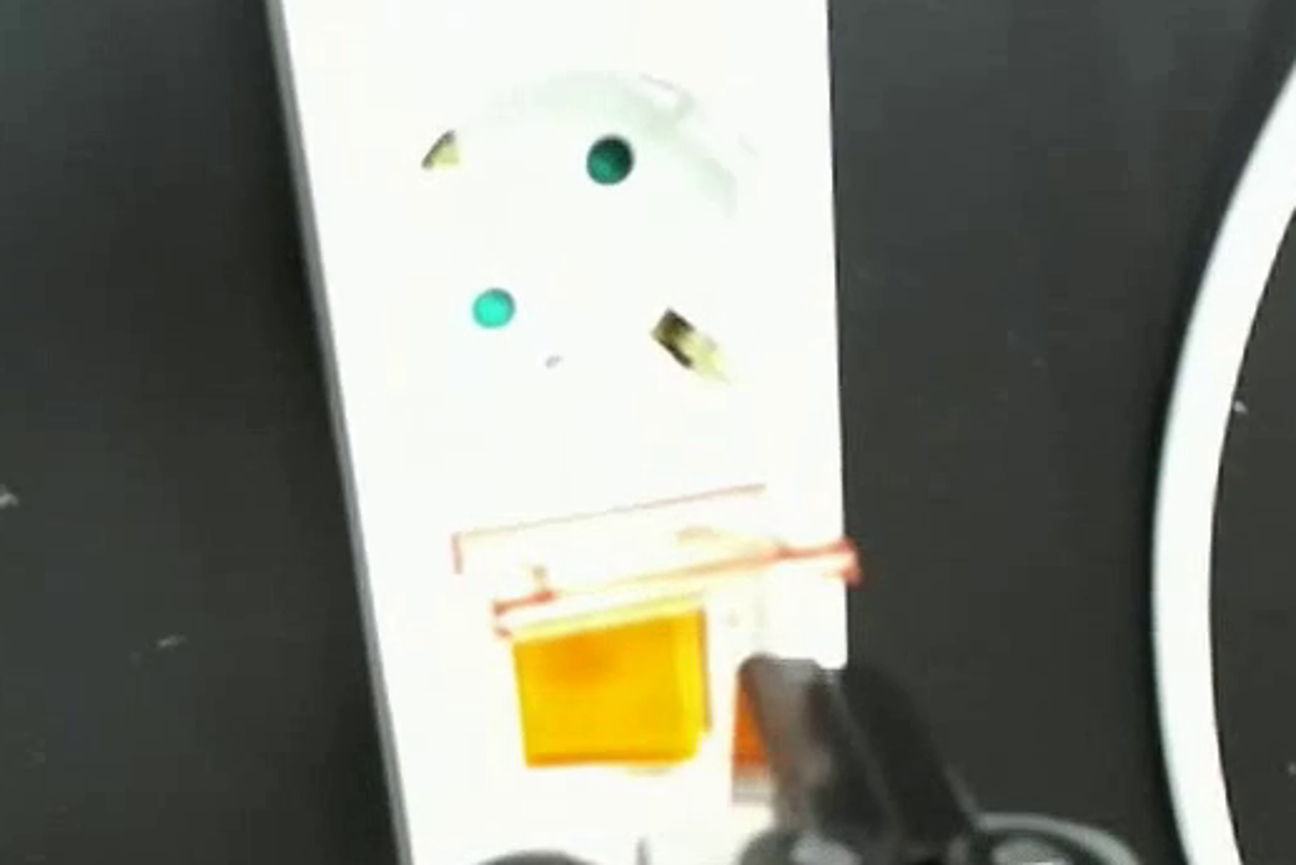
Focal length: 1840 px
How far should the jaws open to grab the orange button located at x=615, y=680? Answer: Around 0.8 inches across.
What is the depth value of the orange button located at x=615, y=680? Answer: Around 7.5 inches.
